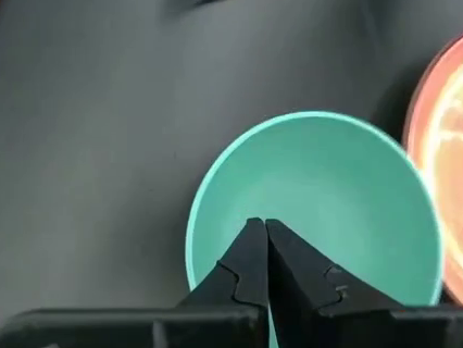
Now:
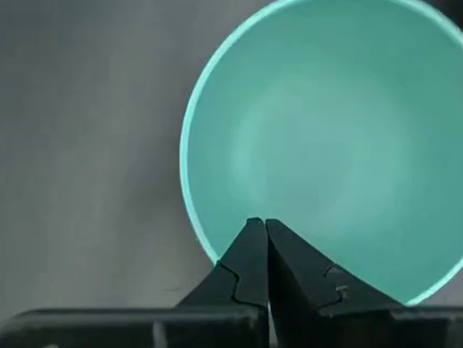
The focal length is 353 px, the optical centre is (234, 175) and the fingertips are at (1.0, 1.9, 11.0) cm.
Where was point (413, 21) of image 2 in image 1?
[364, 137]
